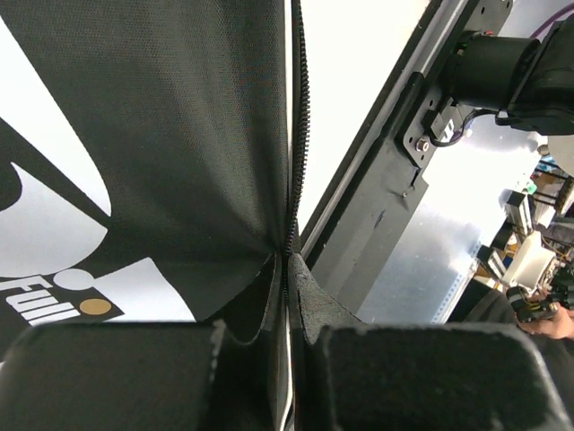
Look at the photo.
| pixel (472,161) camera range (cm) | 48.9 |
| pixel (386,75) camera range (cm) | 29.2 |
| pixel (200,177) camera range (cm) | 18.0 |
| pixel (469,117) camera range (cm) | 40.3 |
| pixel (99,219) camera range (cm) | 17.0 |
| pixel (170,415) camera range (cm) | 2.9 |
